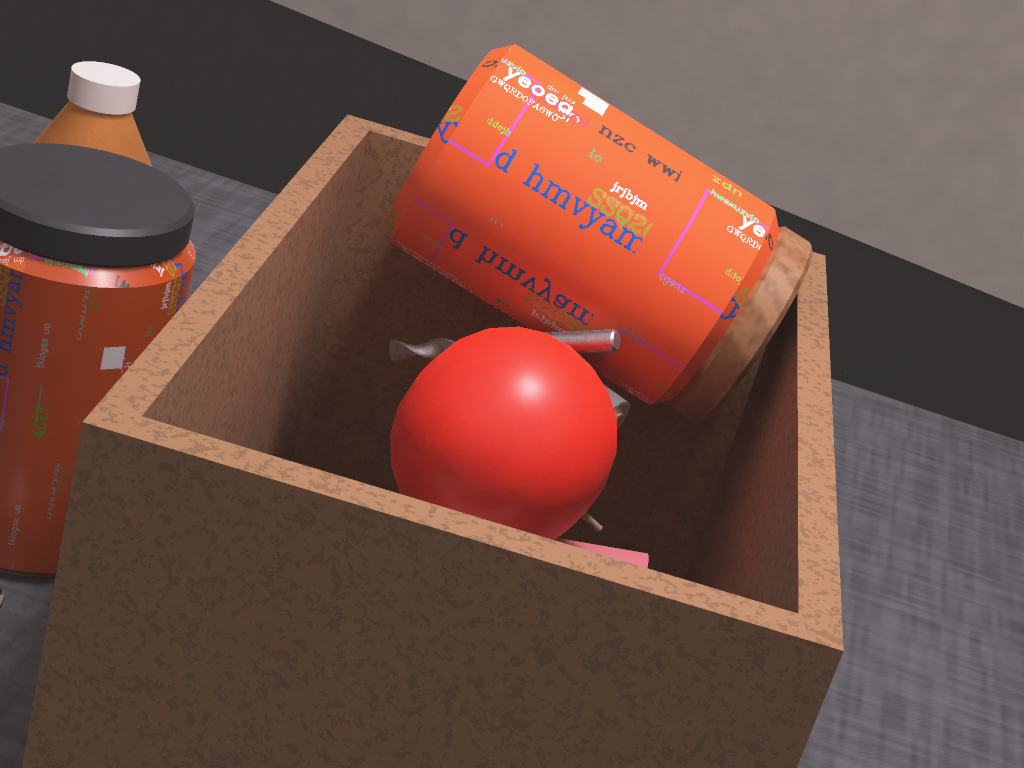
Please report how much more distance separates the camera from the surface at (187, 184) than from the jar @ (599, 233). Give it in cm.
My estimate is 45.1 cm.
Which lies at a shorter distance from the camera: the surface at (637, 431) or the surface at (845, 535)?
Closer: the surface at (637, 431)
Tell me if the surface at (184, 715) is nearer to the camera than 110 cm. Return a boolean.
true
Of the surface at (187, 246) and the surface at (996, 147), is the latter farther from the camera? Return a boolean.
true
What is the Euclidean distance between the surface at (321, 602) and the surface at (187, 184)? Give it in cm.
Just about 65.5 cm.
